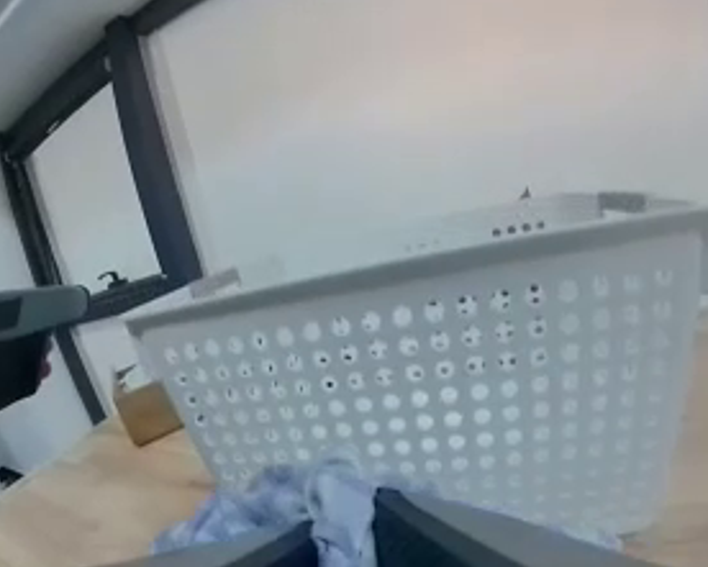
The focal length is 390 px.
How far is the spot at [34, 162] from me, looking through this camera? Roughly is fine. Answer in a sentence. -> I'd say 139 centimeters.
Find the basket and give the pixel. -> [463, 360]
Quick one: depth of the spot at [206, 404]? Roughly is fine. Answer in a sentence. -> I'd estimate 22 centimeters.
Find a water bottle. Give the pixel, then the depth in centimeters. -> I can't spot any water bottle.
